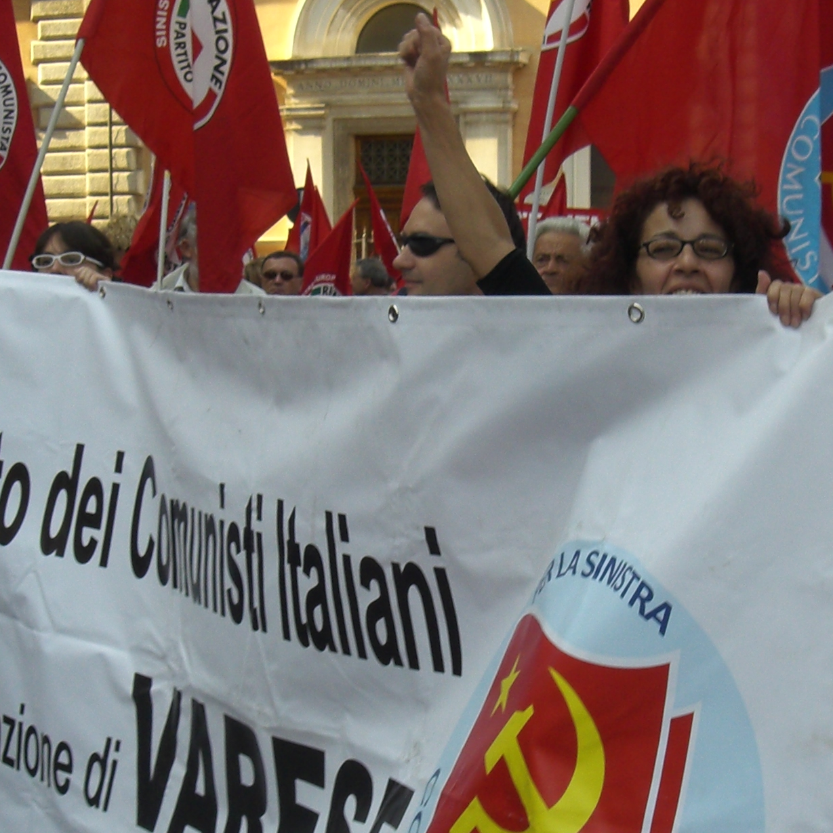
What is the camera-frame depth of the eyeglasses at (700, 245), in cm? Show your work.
Opposite edges: (639, 248), (732, 246)
Physical size across the view ≈ 13.9 cm
Apparent size = √((732 - 639)² + (248 - 246)²) = 93 px
Focal length ≈ 2090 px
Distance from the camera = focal length × physical size / apparent size = 2090 × 13.9 / 93 = 312.4 cm
